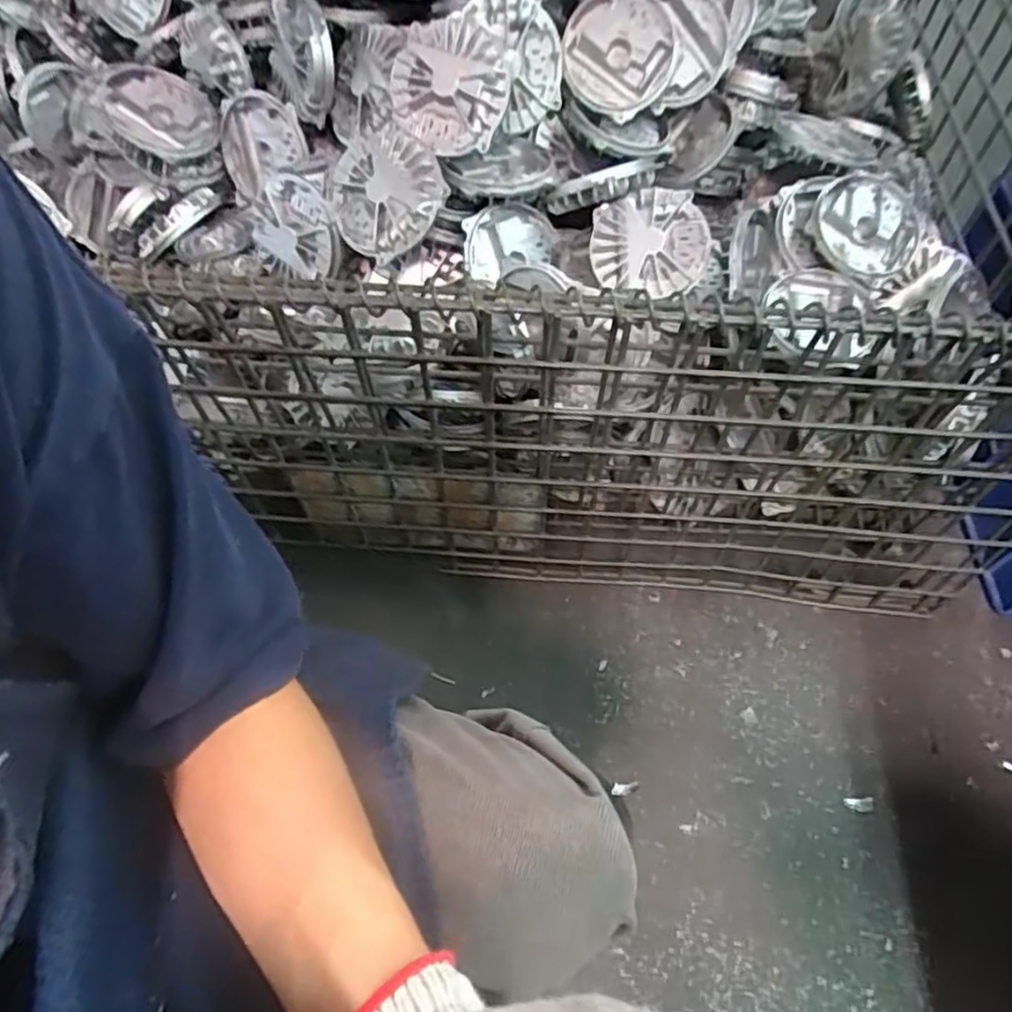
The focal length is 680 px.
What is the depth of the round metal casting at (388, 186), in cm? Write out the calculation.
Edges: (420, 141), (349, 247)
Actual span ≈ 11.7 cm
Apparent span = sqrt((420 - 349)^2 + (247 - 141)^2) = 128 px
Depth = focal length * actual span / apparent span = 680 * 11.7 / 128 = 62.2 cm
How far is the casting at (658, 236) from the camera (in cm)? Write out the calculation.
Edges: (589, 242), (712, 242)
Actual span ≈ 11.2 cm
Apparent span = 712 - 589 = 123 px
Depth = focal length * actual span / apparent span = 680 * 11.2 / 123 = 61.9 cm
